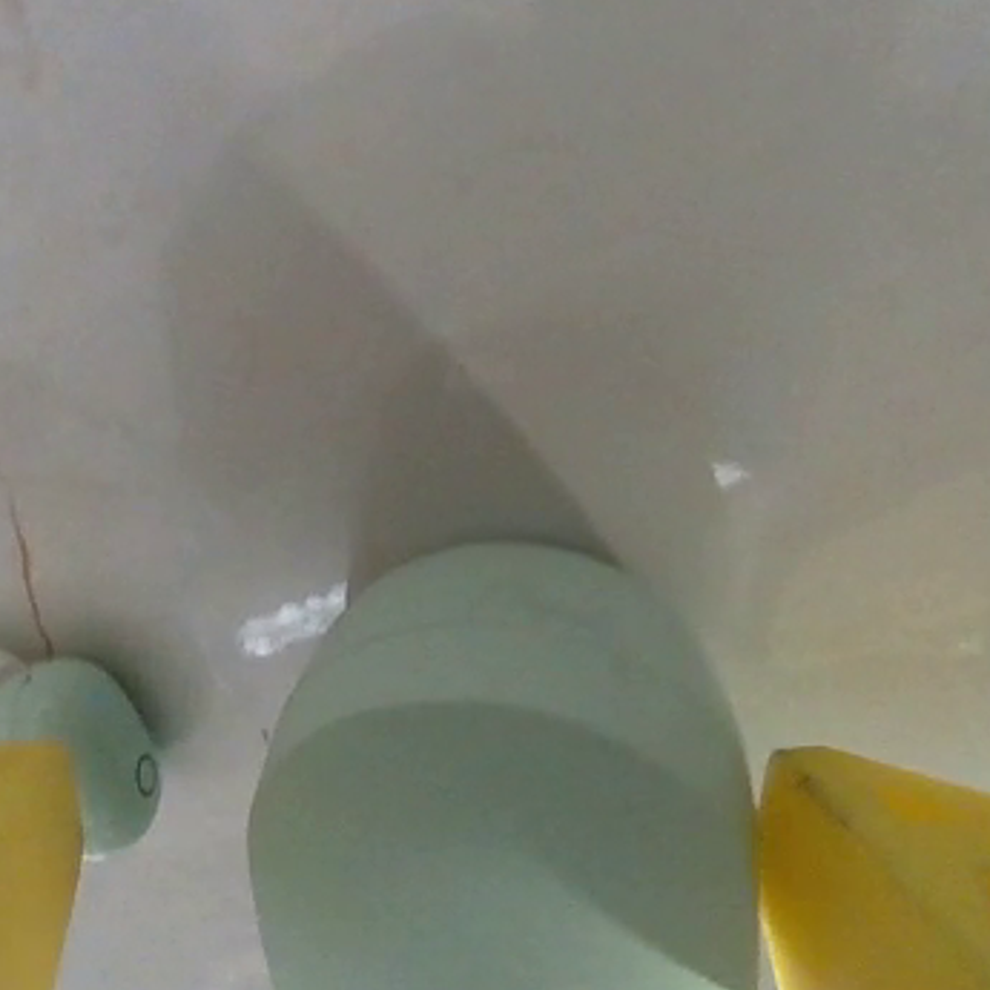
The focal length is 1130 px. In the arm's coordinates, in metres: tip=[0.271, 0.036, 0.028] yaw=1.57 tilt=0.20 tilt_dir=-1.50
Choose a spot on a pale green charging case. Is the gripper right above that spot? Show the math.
Pale green charging case: at (500, 827)
Going straight down, the gripper lands at: (418, 799)
Gap right in the image ≈ 0.009 m
Gap up in the image ≈ 0.017 m (as if seen from straight overhead; perspective puts the point's pixel below the landing spot)
Image right, in the arm's axes = (cos(yaw), sin(yaw)) = (cos(1.57), sin(1.57)) = (0.001, 1.000)
Image up, in the arm's axes = (-sin(yaw), cos(yaw)) = (-1.000, 0.001)
Move = gap right · image right + gap up · image up = 0.009 · (0.001, 1.000) + 0.017 · (-1.000, 0.001) = (-0.017, 0.009) m
Target = tip + move = (0.271, 0.036) + (-0.017, 0.009) = (0.254, 0.045) m
Distance to move = √((-0.017)² + 0.009²) = 0.019 m
Lined up (within 0.02 m)? 0.019 < 0.02, so yes
